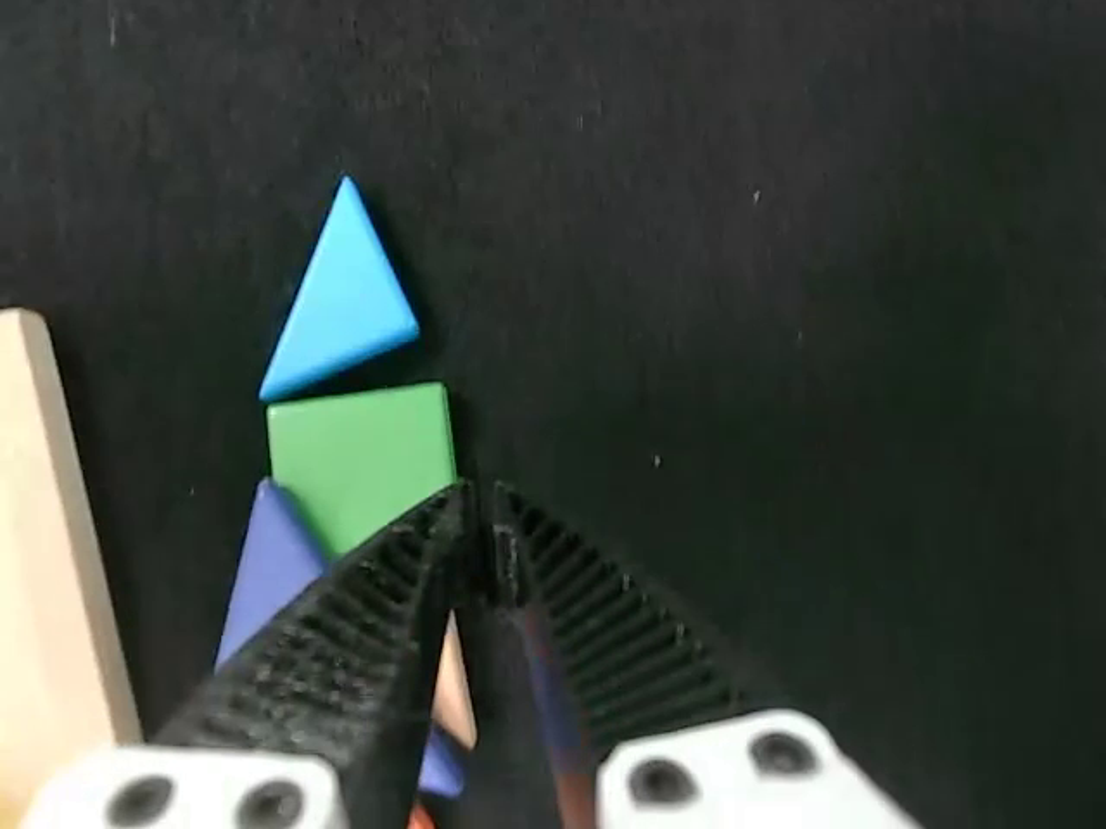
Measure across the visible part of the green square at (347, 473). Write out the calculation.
Real size ≈ 3.6 cm
Endpoints: (277, 483), (455, 459)
Size in the image = sqrt((455 - 277)^2 + (483 - 459)^2) = 180 px
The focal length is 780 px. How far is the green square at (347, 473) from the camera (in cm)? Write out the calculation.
Depth = focal length * real size / size in the image = 780 * 3.6 / 180 = 15.6 cm
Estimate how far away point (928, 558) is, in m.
0.16
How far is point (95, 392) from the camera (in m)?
0.17
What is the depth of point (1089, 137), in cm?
16.8
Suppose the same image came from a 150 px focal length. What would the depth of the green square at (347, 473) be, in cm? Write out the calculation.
Depth = focal length * real size / size in the image = 150 * 3.6 / 180 = 3.0 cm
